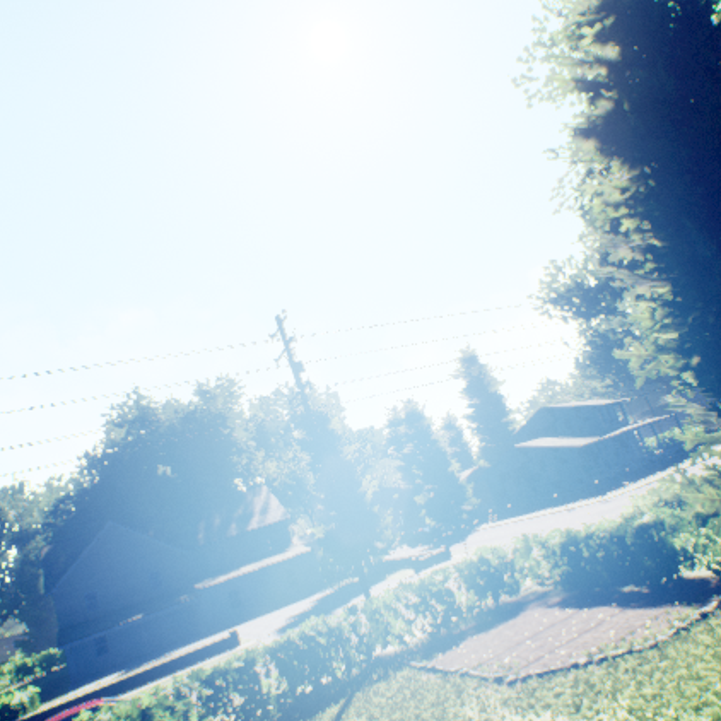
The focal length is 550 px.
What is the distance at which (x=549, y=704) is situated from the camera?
29.9 ft

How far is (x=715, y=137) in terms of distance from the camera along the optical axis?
891 centimetres

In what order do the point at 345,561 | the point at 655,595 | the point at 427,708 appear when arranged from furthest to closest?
the point at 345,561 → the point at 655,595 → the point at 427,708

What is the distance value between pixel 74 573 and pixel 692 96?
49.6 metres

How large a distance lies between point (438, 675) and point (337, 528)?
31281mm

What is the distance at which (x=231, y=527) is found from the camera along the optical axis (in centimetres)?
5043

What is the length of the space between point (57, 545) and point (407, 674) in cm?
4519

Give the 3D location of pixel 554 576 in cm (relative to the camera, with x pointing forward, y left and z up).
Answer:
(1784, -643, -728)

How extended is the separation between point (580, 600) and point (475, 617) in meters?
3.59

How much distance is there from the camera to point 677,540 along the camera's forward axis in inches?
559

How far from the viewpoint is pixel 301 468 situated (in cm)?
6340

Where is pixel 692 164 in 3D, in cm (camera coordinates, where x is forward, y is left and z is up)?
(876, -512, 297)

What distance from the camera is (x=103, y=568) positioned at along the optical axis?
44.3 m

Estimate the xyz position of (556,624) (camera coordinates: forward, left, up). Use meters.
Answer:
(13.63, -4.99, -6.82)

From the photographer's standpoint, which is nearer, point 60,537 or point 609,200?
point 609,200

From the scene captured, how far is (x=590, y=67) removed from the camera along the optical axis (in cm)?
1096

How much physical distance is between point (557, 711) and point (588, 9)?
12425 mm

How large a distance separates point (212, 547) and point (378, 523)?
16048 millimetres

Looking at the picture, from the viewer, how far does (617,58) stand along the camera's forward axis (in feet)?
35.5

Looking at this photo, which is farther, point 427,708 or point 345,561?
point 345,561

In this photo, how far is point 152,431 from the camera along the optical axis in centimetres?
6753

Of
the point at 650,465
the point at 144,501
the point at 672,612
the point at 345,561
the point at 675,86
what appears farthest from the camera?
the point at 144,501

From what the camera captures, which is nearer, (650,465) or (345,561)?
(345,561)
